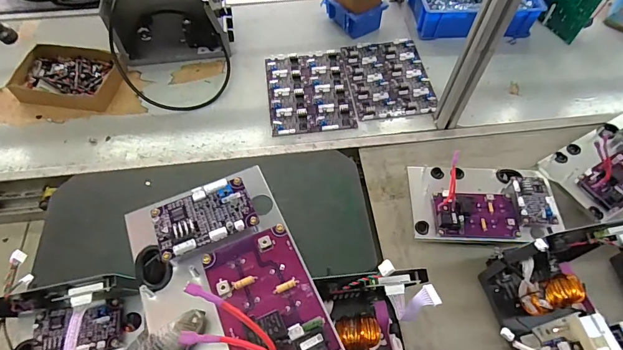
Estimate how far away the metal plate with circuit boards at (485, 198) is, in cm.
67.1
